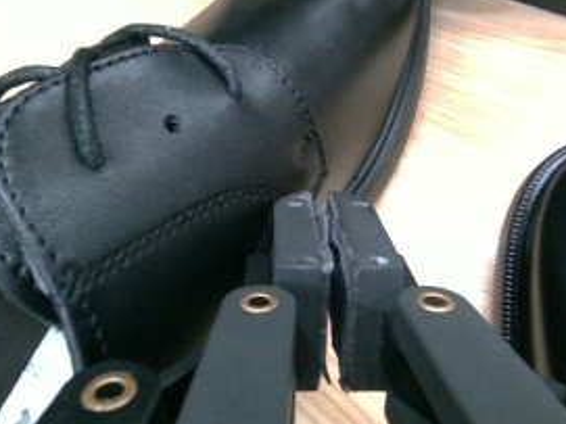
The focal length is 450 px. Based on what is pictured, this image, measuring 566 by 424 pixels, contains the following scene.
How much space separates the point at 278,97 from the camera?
3.90 inches

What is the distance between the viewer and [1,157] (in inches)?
3.49

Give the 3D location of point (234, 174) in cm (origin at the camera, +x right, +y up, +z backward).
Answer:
(-1.0, 0.8, -9.2)

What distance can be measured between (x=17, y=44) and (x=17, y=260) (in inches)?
9.54

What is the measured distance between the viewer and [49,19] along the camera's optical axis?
0.274m

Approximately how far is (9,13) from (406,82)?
26.4 cm

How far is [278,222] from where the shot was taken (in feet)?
0.304

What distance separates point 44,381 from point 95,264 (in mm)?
111

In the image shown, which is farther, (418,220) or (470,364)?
(418,220)

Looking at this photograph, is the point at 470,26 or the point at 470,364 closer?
the point at 470,364

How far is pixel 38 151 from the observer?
0.092 m

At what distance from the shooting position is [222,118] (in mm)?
91

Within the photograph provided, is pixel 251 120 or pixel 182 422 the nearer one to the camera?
pixel 182 422

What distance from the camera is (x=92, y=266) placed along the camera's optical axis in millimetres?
90

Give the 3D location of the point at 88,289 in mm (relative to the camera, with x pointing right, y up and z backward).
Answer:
(-38, -15, -88)

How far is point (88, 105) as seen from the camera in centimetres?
8.9

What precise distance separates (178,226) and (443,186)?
114 mm

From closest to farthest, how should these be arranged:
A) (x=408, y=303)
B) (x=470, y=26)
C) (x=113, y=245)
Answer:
1. (x=408, y=303)
2. (x=113, y=245)
3. (x=470, y=26)

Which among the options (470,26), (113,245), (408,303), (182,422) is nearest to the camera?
(182,422)

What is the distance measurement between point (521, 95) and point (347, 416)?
13.4 cm

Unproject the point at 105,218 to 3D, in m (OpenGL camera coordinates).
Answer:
(-0.036, -0.001, -0.092)

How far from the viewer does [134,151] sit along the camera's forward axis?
0.324ft
